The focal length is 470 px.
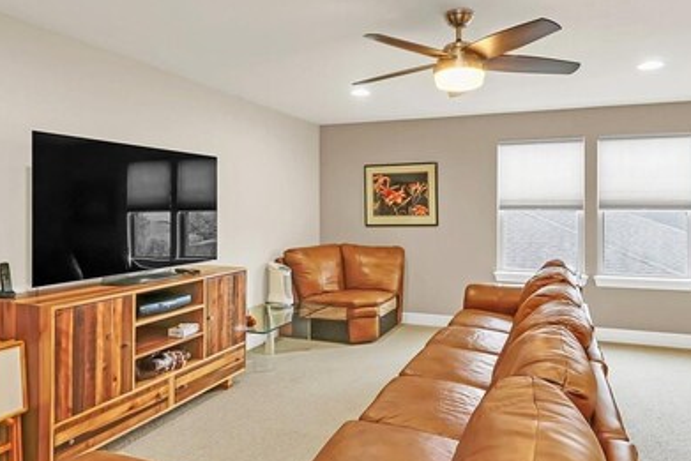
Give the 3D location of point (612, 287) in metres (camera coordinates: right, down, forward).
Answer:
(2.81, 0.58, 4.90)

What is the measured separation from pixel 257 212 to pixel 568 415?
407cm

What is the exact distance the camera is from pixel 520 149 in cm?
527

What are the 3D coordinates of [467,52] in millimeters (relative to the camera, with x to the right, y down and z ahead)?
(627, -920, 2326)

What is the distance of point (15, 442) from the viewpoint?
97.7 inches

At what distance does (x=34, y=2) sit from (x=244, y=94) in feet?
6.79

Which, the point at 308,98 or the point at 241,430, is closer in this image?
the point at 241,430

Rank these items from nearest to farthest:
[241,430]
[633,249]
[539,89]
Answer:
[241,430] → [539,89] → [633,249]

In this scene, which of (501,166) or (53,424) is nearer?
(53,424)

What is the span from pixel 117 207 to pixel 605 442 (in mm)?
2946

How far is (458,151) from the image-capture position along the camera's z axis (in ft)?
18.1

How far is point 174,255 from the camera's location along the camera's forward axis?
141 inches

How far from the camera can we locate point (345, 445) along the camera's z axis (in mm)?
1807

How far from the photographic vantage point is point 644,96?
430 cm

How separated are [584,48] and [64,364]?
3.64 m

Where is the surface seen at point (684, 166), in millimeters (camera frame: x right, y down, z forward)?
(3449, -659, 4613)

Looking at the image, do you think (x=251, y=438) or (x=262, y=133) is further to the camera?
(x=262, y=133)

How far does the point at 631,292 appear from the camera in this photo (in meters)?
4.85

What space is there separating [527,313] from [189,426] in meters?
2.23

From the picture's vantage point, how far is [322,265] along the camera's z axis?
5515mm

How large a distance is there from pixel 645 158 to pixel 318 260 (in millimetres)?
3682

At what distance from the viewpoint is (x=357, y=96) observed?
4.42 meters

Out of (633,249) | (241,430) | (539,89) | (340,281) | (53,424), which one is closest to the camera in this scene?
(53,424)
